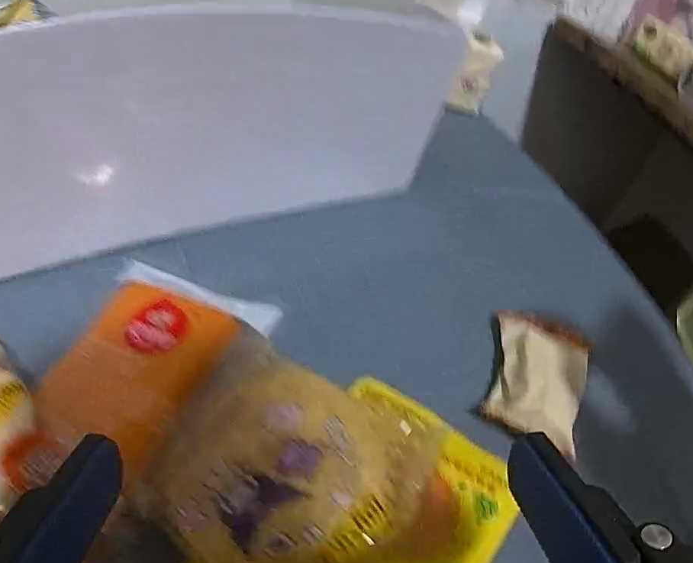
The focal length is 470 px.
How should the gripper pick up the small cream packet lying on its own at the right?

Pinch it gently across its middle so the wrapper isn't torn or its contents crushed.

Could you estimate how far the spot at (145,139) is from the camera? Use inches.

approx. 6.9 inches

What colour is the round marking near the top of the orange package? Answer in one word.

Red

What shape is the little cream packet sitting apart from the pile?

It is roughly rectangular, with crimped-looking ends.

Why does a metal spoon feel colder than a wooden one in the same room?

Metal conducts heat away from your hand faster than wood does.

